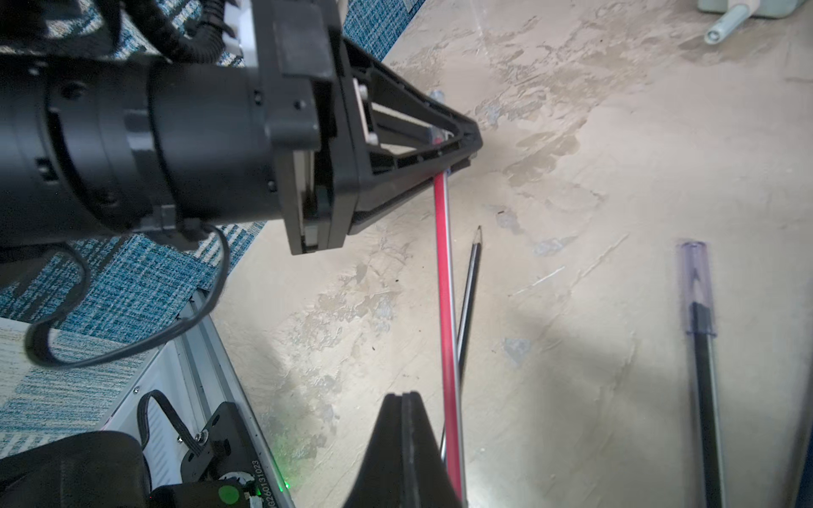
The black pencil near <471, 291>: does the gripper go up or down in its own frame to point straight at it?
down
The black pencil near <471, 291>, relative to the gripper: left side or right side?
right
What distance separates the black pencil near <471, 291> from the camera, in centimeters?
21.4
